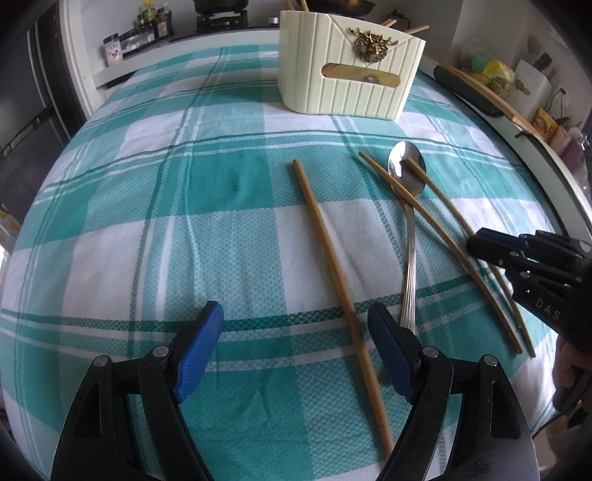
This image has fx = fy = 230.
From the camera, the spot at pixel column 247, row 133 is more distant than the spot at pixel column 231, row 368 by 10cm.
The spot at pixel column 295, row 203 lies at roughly 16cm from the camera.
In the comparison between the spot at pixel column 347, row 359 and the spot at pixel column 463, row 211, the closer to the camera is the spot at pixel column 347, row 359.
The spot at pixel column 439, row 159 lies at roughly 22cm from the camera.
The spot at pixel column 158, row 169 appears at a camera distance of 17cm.
